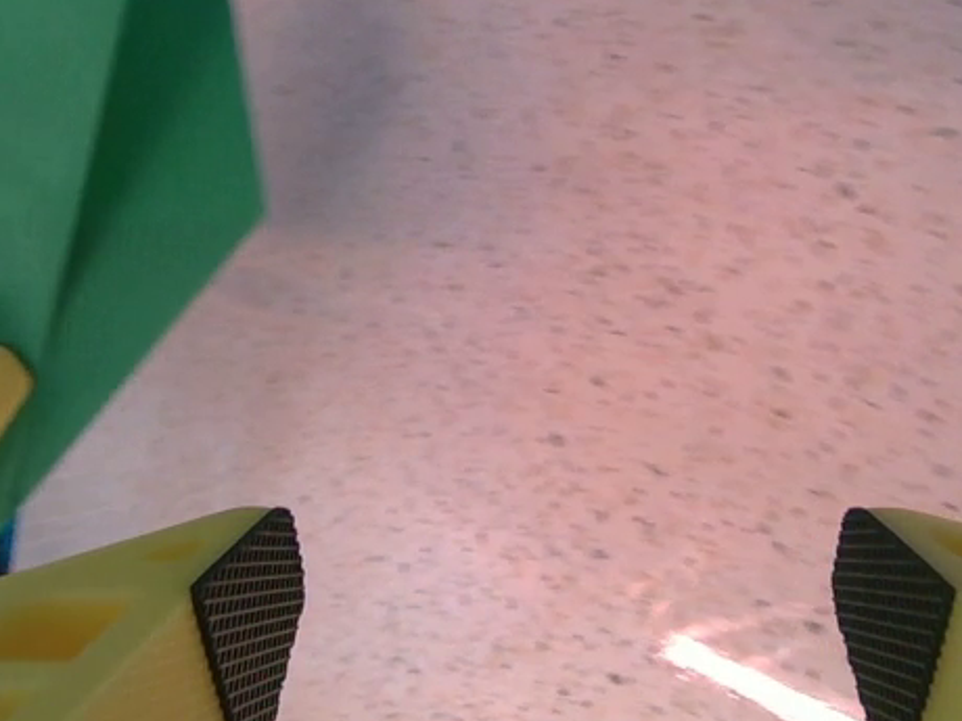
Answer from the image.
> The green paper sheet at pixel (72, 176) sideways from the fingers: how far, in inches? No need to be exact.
It's 5 in left.
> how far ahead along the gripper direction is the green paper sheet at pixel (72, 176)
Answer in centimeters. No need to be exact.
Roughly 14 cm ahead of the tips.
